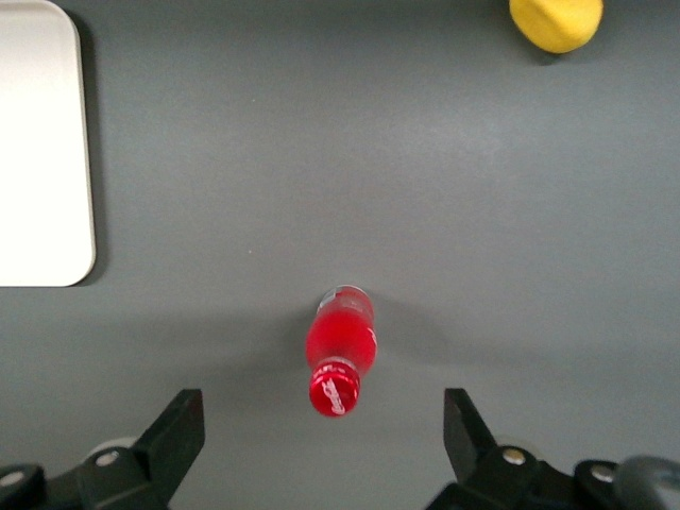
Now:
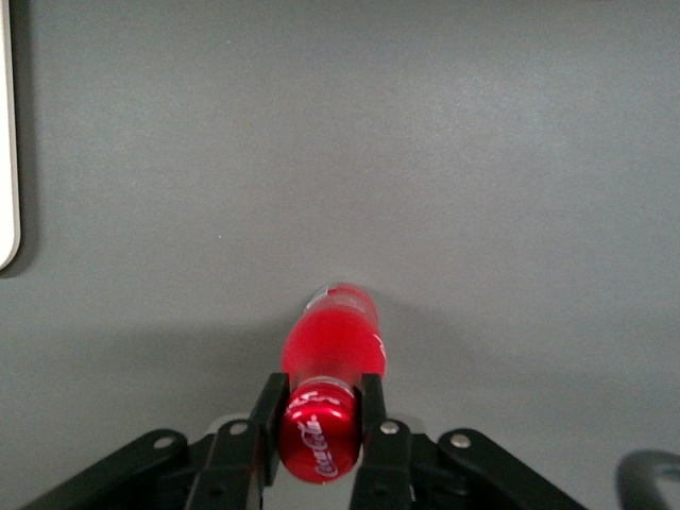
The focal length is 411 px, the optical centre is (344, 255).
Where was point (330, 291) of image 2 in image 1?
[337, 294]
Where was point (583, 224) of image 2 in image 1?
[529, 238]
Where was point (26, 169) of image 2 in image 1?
[97, 202]
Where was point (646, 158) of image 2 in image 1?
[577, 187]
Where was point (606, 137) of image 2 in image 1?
[546, 171]
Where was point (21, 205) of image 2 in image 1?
[94, 230]
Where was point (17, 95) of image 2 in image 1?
[89, 144]
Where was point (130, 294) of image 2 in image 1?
[181, 297]
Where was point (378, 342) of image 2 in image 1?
[371, 334]
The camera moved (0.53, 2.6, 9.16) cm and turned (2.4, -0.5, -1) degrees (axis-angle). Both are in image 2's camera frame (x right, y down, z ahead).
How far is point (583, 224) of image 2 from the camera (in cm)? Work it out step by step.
Match in image 1: (529, 238)
Lens distortion: small
Corrected for the turn = (529, 238) rotated by (-2.4, 0.5, 1) degrees = (533, 258)
Shift in x = 533 − 583 = -50 px
Pixels from centre = 533 − 344 = 189 px
Depth = (focal length × move right − pixels from centre × move ahead) / shift = (411 × 0.53 − 189 × 9.16) / (-50) = (217.83 − 1731.24) / (-50) = -1513.41 / (-50) = 30.3 cm
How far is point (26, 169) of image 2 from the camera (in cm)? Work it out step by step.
Match in image 1: (97, 202)
Lens distortion: small
Corrected for the turn = (97, 202) rotated by (-2.4, 0.5, 1) degrees = (104, 215)
Shift in x = 104 − 26 = 78 px
Pixels from centre = 104 − 344 = -240 px
Depth = (focal length × move right − pixels from centre × move ahead) / shift = (411 × 0.53 − (-240) × 9.16) / 78 = (217.83 − (-2198.4)) / 78 = 2416.23 / 78 = 31.0 cm
